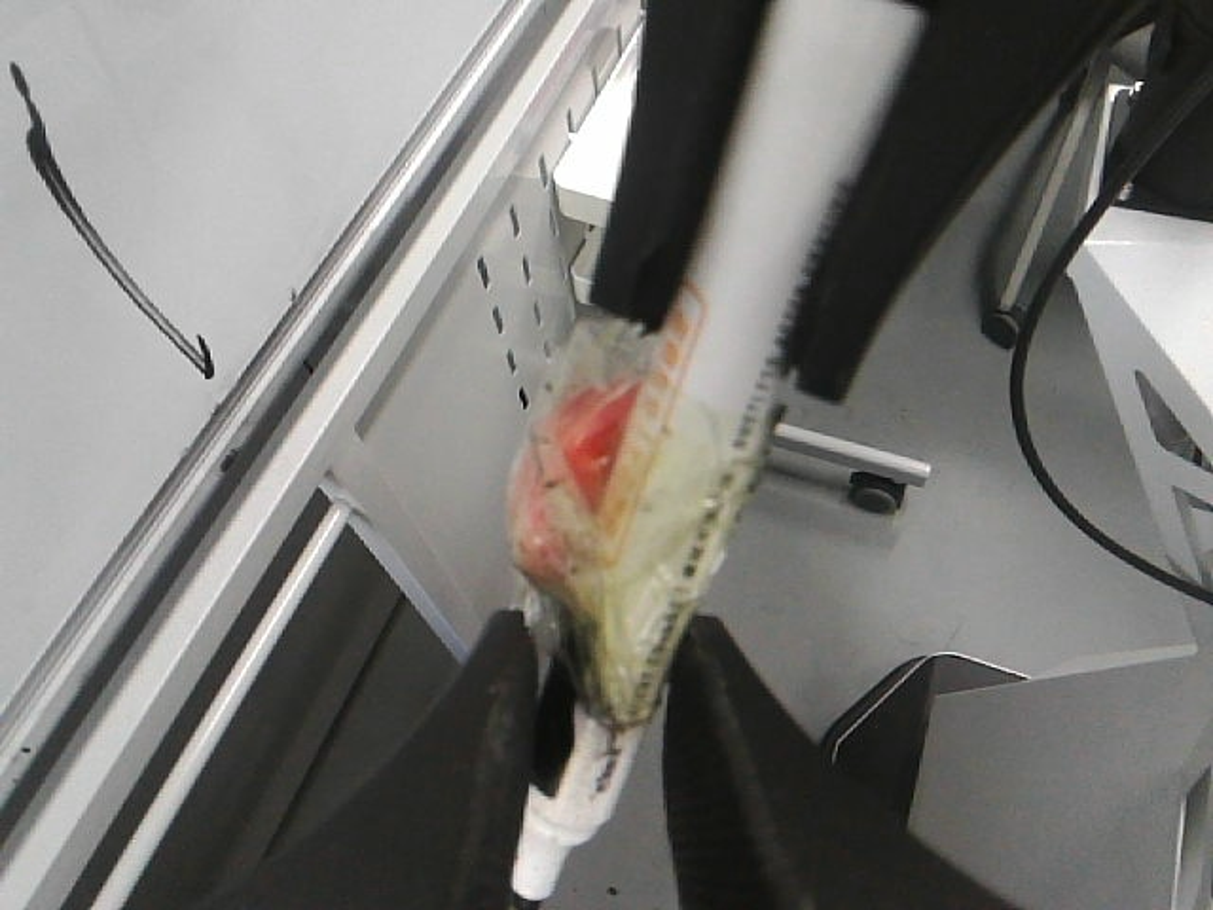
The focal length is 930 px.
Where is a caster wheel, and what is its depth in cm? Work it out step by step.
Location: (878, 493)
Edges: (850, 488), (902, 500)
Size in pixels = √((902 − 850)² + (500 − 488)²) = 53 px
Actual size ≈ 6.3 cm
Distance = focal length × actual size / size in pixels = 930 × 6.3 / 53 = 110.5 cm
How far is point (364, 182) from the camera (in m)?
0.369
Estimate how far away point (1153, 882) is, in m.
0.472
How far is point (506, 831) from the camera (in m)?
0.078
